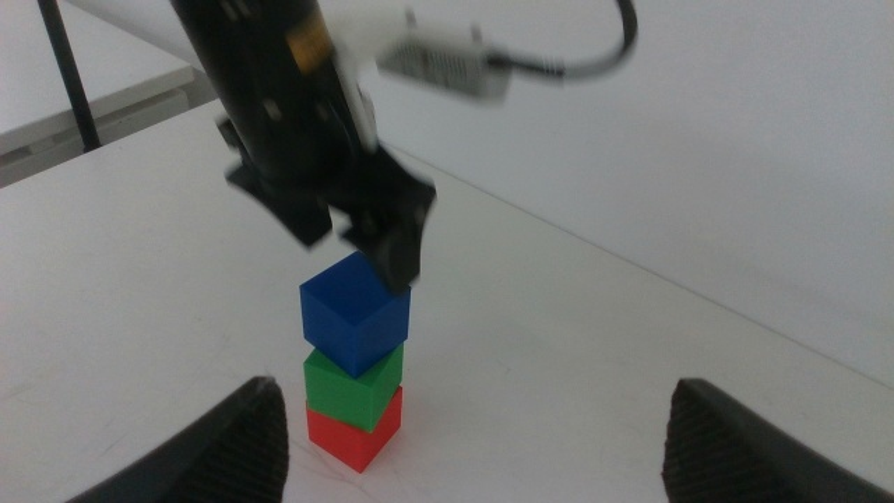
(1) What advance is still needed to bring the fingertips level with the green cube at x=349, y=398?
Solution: 0.263 metres
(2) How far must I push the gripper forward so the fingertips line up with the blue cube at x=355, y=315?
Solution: 0.241 metres
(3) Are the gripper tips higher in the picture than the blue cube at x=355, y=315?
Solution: no
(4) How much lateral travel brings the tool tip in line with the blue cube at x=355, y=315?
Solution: left: 0.063 metres
